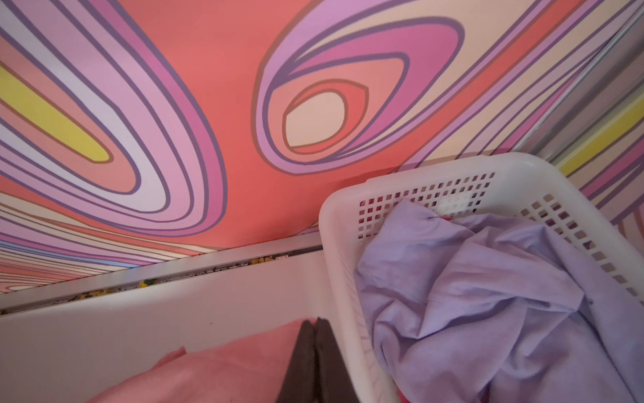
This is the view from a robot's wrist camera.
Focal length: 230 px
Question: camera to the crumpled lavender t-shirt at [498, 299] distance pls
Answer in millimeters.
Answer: Its depth is about 226 mm.

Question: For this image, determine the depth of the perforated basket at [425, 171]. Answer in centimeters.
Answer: About 26.5 cm.

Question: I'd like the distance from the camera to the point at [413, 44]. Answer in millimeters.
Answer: 177 mm or so.

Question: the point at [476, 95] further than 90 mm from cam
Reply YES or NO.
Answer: YES

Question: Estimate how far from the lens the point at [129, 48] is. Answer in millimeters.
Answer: About 144 mm.

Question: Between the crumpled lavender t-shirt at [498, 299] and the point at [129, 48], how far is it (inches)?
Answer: Somewhere around 13.7 in.

